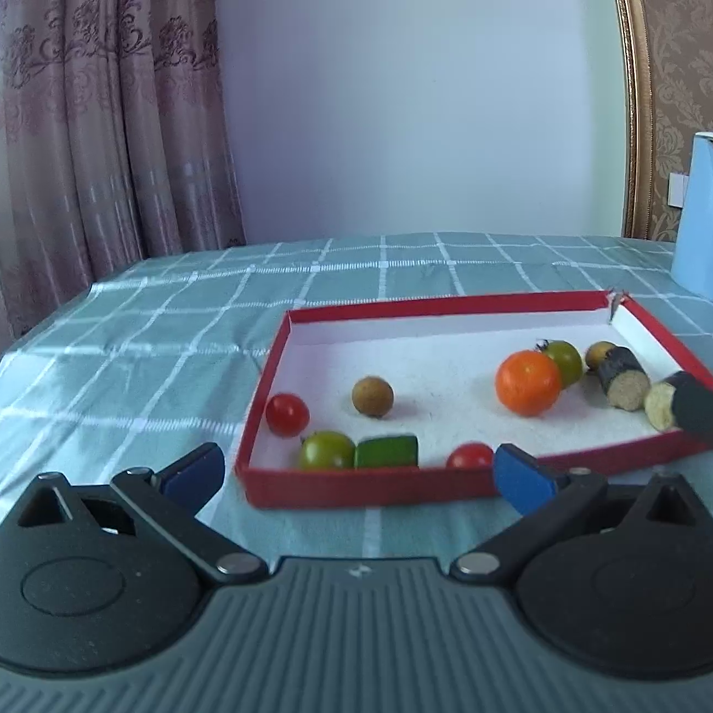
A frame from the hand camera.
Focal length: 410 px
Question: Going from the brown ball at [372, 396] to the orange fruit at [527, 383], what are the camera-frame left/right, up/down and forward/back distances? Report lengths in inches.
Answer: 3.9 inches right; 0.3 inches up; 0.5 inches back

Question: Given the orange fruit at [527, 383], is the cloth at [152, 351] left or right of it in the image?
Answer: left

Question: Going by the photo, to move the cloth at [152, 351] to where the green block at [388, 451] is, would you go right or left?
Answer: right

Question: Does the brown ball at [372, 396] have a width above 0.57 inches? (Y/N)
Answer: Y

Question: Moving the orange fruit at [527, 383] toward the red-rimmed tray at [316, 490]: is that a move to the left or to the right in this view?
Answer: left

